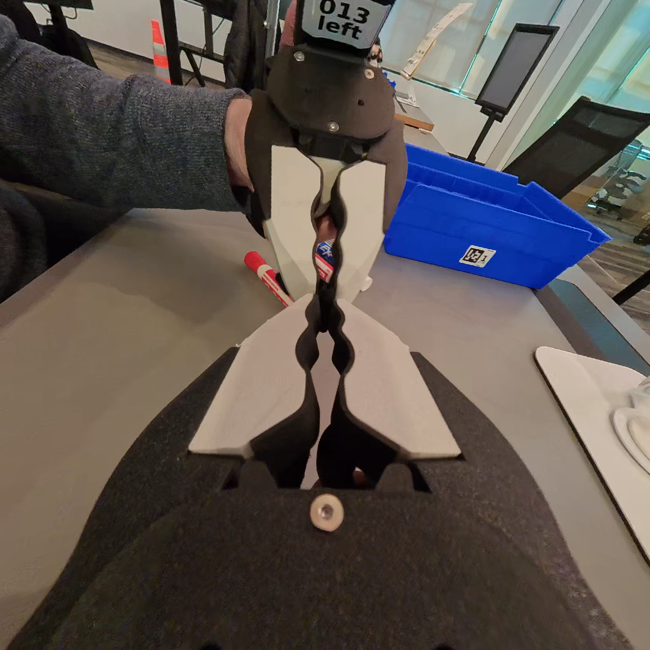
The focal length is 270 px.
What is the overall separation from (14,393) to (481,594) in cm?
25.2

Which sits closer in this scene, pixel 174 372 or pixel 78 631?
pixel 78 631

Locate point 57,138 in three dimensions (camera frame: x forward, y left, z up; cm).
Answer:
(23.2, 22.7, 15.9)

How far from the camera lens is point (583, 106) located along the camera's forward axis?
107.0cm

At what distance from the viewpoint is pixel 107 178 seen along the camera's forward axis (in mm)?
252

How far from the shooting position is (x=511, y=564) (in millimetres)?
44

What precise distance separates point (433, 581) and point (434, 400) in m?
0.041

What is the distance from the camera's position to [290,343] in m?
0.095

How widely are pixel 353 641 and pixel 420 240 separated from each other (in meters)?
0.398

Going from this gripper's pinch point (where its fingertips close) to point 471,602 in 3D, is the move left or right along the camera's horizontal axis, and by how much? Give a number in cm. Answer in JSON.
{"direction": "right", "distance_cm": 2.1}

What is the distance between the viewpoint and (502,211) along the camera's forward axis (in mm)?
336

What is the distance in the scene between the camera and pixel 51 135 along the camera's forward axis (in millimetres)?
231

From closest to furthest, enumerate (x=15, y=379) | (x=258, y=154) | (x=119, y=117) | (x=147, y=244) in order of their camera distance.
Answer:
(x=258, y=154) < (x=15, y=379) < (x=119, y=117) < (x=147, y=244)

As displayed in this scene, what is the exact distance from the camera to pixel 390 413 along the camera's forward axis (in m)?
0.072

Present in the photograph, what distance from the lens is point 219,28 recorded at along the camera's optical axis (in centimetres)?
317.3

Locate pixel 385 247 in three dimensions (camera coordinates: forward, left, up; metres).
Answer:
(0.399, -0.088, 0.114)

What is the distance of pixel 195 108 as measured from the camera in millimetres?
222

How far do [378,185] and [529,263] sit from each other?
1.192ft

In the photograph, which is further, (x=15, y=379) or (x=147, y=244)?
(x=147, y=244)

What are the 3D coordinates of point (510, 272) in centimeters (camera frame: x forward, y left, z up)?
(41.3, -28.1, 7.9)

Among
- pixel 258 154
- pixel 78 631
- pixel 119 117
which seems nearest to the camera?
pixel 78 631

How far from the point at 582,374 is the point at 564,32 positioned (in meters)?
5.703

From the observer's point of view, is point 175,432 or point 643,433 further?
point 643,433

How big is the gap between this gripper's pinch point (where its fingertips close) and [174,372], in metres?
0.137

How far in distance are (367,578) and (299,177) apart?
15.8 centimetres

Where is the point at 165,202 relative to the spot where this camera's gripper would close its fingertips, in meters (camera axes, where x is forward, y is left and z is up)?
(0.130, 0.160, 0.111)

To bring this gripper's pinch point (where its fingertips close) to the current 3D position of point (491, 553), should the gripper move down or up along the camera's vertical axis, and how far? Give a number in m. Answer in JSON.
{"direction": "down", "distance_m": 0.048}
